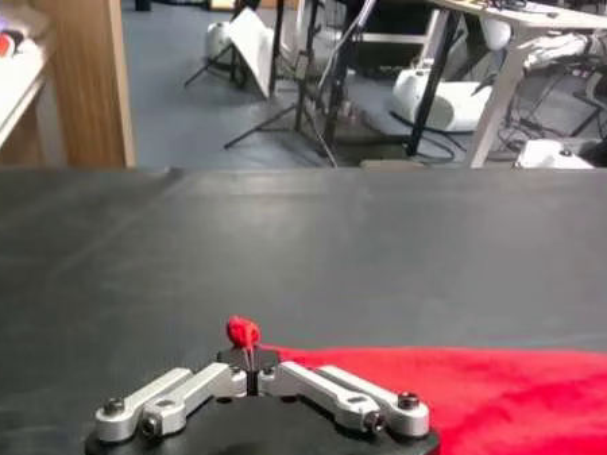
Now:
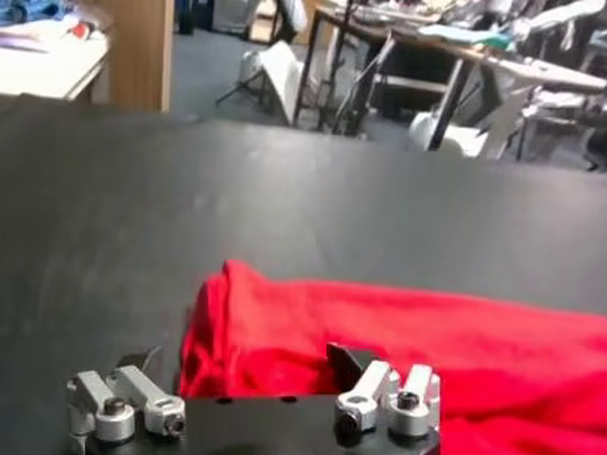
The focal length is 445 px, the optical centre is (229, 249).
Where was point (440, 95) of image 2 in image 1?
[420, 47]
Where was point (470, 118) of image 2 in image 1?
[457, 71]
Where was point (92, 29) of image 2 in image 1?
[19, 39]
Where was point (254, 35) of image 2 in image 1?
[216, 4]
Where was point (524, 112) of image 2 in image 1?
[525, 64]
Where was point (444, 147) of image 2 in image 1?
[434, 110]
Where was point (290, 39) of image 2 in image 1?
[256, 5]
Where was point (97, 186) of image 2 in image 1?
[17, 364]
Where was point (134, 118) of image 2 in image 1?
[76, 187]
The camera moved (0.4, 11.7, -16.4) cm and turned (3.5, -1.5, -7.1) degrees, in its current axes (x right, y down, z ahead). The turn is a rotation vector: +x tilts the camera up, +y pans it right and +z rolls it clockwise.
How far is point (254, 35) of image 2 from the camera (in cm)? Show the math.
Same point in image 1: (216, 4)
Lens distortion: small
With the camera's turn undone = (216, 4) rotated by (-3.5, 1.5, 7.1) degrees = (256, 39)
Disparity in y = 39 - 35 = 4 px, too small to triangulate
Depth ≈ 531.3 cm
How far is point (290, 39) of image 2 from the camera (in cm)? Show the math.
Same point in image 1: (256, 5)
Lens distortion: small
With the camera's turn undone = (256, 5) rotated by (-3.5, 1.5, 7.1) degrees = (294, 44)
Disparity in y = 44 - 39 = 5 px, too small to triangulate
Depth ≈ 366.8 cm
